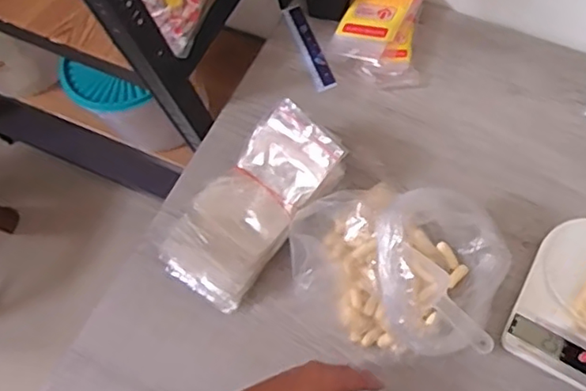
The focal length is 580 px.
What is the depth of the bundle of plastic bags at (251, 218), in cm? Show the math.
Opposite edges: (317, 125), (188, 288)
Actual size ≈ 24.5 cm
Size in the image = √((317 - 188)² + (288 - 125)²) = 208 px
Depth = focal length · actual size / size in the image = 580 · 24.5 / 208 = 68.3 cm
